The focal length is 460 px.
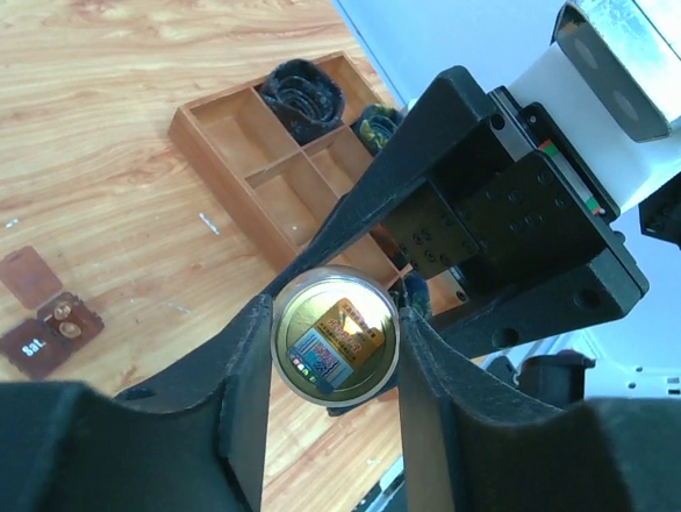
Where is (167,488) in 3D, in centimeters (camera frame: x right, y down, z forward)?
(-1.3, 1.8, 3.5)

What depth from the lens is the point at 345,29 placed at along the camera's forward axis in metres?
0.688

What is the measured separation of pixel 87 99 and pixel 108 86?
0.027 m

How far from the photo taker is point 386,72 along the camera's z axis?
78.0 centimetres

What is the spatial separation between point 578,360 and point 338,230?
0.344 m

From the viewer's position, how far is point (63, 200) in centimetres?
37.2

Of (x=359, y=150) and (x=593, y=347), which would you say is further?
(x=593, y=347)

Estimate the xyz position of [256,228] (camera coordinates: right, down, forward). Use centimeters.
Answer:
(-8.1, -2.6, 43.6)

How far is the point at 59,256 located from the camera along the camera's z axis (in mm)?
355

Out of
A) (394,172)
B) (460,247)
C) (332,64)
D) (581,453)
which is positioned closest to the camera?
(581,453)

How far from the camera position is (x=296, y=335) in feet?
0.368

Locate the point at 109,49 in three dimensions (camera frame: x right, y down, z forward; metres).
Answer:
(-0.231, -0.207, 0.452)

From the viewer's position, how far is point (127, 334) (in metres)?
0.360

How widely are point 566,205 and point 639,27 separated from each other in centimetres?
6.0

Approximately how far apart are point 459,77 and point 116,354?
323 mm

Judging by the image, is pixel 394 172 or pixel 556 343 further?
pixel 556 343

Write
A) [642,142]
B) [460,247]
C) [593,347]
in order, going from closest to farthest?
[642,142] < [460,247] < [593,347]

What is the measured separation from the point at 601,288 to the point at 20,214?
39.5 centimetres

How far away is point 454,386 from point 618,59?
3.38 inches

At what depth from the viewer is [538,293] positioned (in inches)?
6.13

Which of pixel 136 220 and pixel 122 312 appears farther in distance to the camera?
pixel 136 220

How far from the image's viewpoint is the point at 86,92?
0.420 m

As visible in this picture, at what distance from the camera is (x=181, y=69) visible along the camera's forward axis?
49.1 centimetres
